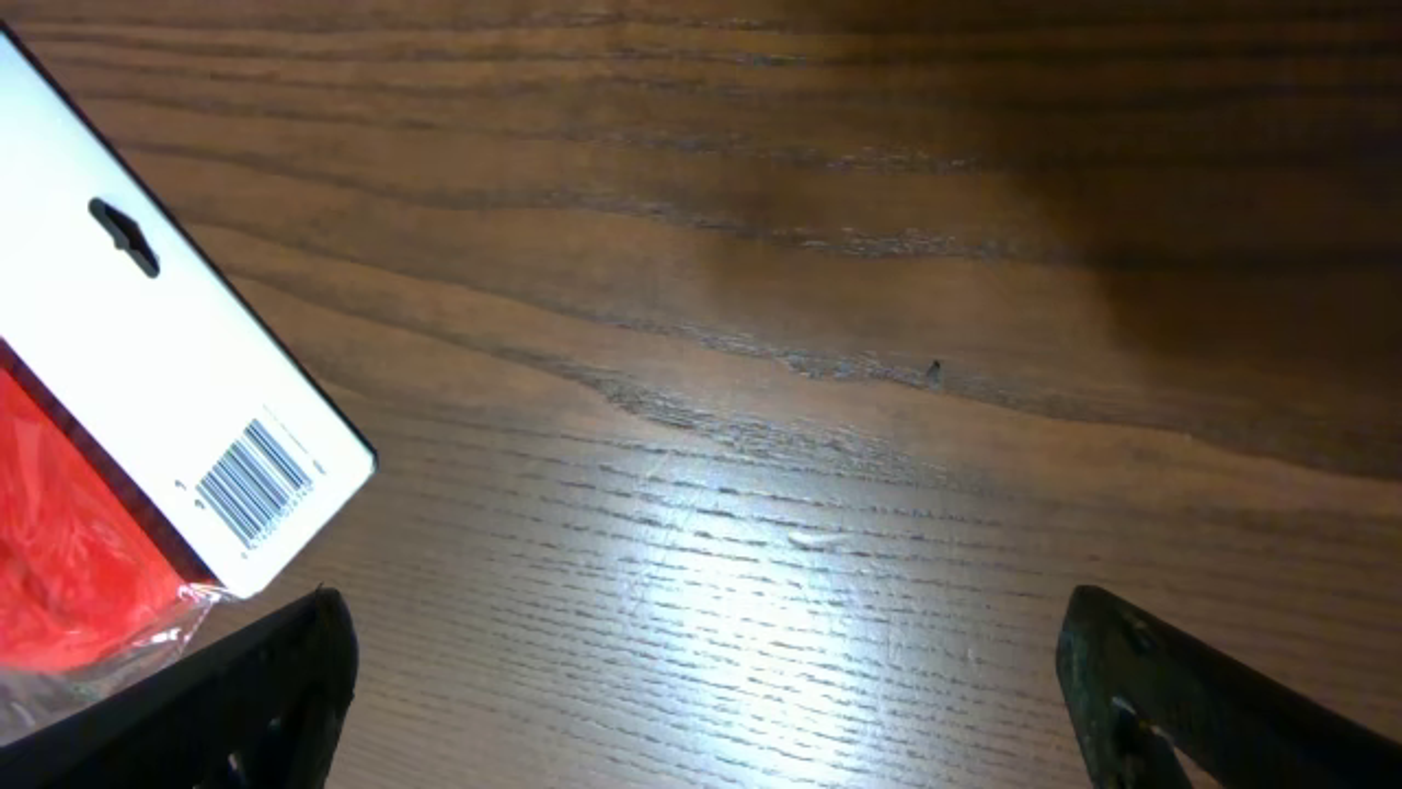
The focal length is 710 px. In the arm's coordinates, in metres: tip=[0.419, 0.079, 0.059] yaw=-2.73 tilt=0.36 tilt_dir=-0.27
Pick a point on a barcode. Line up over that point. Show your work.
Barcode: pixel (255, 483)
Spot straight below the gripper: (781, 488)
Error right in the image ≈ -0.148 m
Error up in the image ≈ -0.013 m
Image right, in the arm's axes = (cos(yaw), sin(yaw)) = (cos(-2.73), sin(-2.73)) = (-0.916, -0.400)
Image up, in the arm's axes = (-sin(yaw), cos(yaw)) = (0.400, -0.916)
Move = error right · image right + error up · image up = -0.148 · (-0.916, -0.400) + (-0.013) · (0.400, -0.916) = (0.130, 0.071) m
New position = tip + move = (0.419, 0.079) + (0.130, 0.071) = (0.549, 0.150) m
Length of the move = √(0.130² + 0.071²) = 0.148 m
Lined up to begin with (within 0.02 m)? 0.148 ≥ 0.02, so no
